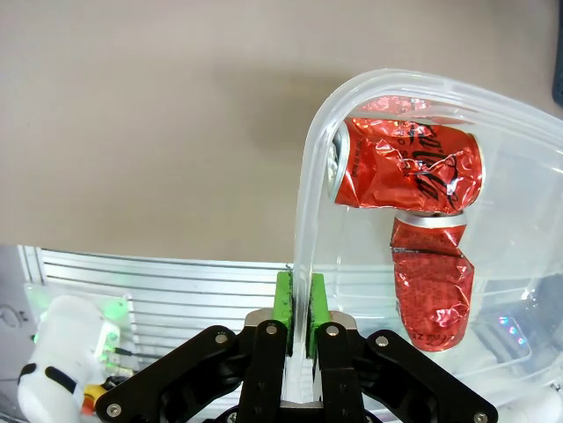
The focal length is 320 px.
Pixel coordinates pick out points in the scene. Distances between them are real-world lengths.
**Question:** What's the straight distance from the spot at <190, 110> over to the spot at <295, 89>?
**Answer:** 117 mm

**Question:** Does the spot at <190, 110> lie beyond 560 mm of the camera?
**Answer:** no

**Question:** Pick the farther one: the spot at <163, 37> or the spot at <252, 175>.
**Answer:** the spot at <252, 175>

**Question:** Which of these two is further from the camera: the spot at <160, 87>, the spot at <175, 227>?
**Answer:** the spot at <175, 227>

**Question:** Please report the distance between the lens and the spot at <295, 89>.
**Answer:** 334 mm

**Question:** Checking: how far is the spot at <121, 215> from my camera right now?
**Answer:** 323 mm

